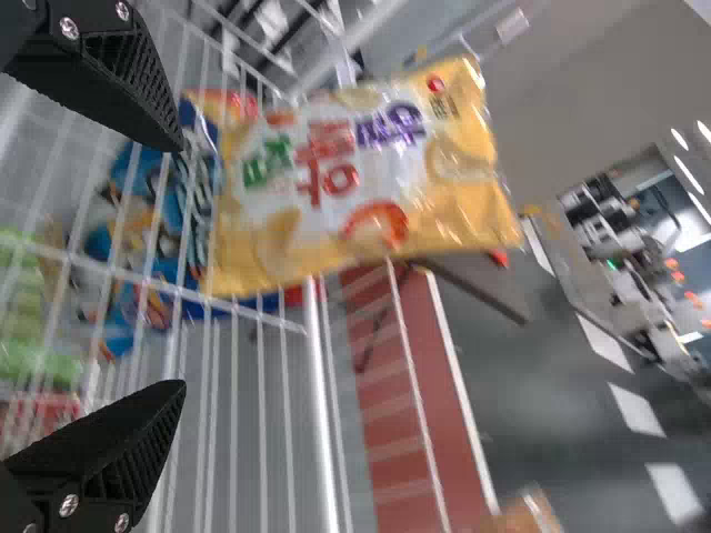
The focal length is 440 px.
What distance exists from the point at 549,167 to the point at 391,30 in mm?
1147

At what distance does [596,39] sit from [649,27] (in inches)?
6.89

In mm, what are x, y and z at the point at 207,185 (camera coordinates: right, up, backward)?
(-152, 78, -433)

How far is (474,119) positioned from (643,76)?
1.812 meters

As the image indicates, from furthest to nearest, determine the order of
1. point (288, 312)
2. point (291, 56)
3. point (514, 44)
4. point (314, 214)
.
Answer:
point (291, 56) > point (514, 44) > point (288, 312) > point (314, 214)

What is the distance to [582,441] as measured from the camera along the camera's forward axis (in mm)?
3390

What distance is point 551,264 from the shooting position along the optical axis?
532.8 centimetres

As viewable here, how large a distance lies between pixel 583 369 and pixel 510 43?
11.708 ft

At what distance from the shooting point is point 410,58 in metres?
2.219

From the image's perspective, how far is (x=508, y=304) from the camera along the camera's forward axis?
4.489 ft

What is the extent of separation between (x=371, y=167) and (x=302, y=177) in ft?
0.172

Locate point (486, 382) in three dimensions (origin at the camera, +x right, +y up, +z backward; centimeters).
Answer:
(78.7, -74.6, -274.1)

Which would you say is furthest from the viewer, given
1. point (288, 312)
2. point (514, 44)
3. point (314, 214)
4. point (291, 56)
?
point (291, 56)

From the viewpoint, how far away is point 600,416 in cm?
395.0

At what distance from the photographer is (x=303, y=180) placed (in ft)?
1.062

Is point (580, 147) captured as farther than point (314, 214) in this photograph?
Yes

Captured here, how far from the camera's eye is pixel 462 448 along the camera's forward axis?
216.0 cm

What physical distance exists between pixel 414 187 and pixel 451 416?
84.96 inches

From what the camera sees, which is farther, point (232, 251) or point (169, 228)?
point (169, 228)

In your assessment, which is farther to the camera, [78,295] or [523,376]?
[523,376]

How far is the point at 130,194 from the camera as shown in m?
0.467

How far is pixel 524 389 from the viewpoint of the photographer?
3.107 metres

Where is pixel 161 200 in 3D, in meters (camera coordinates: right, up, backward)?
(-0.203, 0.065, -0.447)
